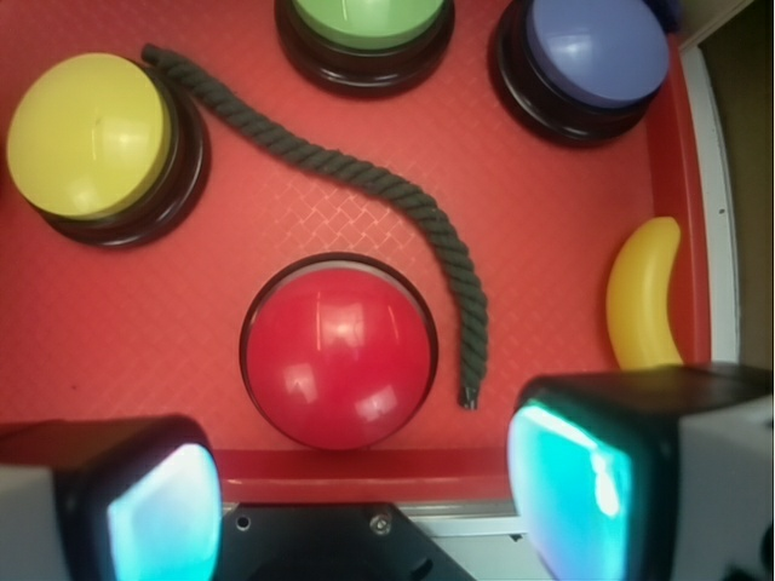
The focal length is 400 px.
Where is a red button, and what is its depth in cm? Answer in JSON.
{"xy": [340, 338], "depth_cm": 14.0}
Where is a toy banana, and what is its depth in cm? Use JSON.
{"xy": [638, 283], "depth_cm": 16.7}
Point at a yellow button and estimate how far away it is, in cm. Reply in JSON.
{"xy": [90, 130], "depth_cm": 14.5}
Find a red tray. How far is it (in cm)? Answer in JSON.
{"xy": [114, 333], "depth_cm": 17.4}
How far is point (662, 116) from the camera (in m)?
0.186
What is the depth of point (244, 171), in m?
0.180
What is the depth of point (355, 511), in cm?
16.3
